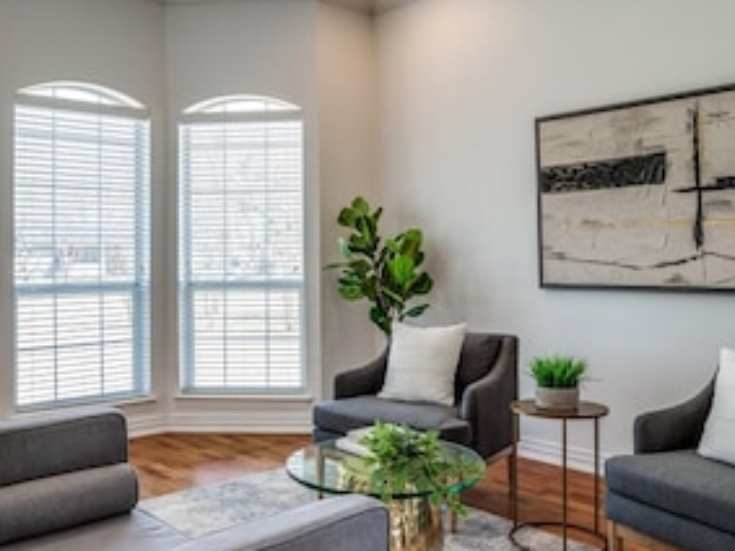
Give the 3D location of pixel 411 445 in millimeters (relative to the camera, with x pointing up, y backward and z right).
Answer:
(-653, -2810, 167)

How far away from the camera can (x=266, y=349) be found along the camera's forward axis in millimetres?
5452

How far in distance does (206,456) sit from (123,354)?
1.06 metres

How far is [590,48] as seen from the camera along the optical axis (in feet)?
14.3

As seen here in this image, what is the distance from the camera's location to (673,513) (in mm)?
2598

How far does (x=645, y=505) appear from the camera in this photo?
2693 millimetres

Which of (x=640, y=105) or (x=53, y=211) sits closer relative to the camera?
(x=640, y=105)

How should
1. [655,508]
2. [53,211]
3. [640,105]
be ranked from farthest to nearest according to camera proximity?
[53,211] > [640,105] > [655,508]

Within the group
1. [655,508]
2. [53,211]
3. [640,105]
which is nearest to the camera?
[655,508]

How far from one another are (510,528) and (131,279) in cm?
324

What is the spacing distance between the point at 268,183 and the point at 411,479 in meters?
3.33

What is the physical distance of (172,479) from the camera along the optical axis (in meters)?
4.29

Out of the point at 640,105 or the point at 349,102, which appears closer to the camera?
the point at 640,105

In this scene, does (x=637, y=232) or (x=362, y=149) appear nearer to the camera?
(x=637, y=232)

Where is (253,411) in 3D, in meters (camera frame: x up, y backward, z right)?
(-1.01, -5.43, -0.85)

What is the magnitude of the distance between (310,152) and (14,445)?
11.5 feet

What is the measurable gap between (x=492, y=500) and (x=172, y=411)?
262cm

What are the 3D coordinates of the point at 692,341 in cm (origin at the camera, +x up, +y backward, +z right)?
(-35, -394, 174)

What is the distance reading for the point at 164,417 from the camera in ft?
17.9

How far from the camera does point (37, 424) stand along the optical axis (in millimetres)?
2377

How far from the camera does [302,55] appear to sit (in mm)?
5391

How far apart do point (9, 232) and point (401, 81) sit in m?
2.95

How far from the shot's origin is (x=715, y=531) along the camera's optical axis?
2466mm
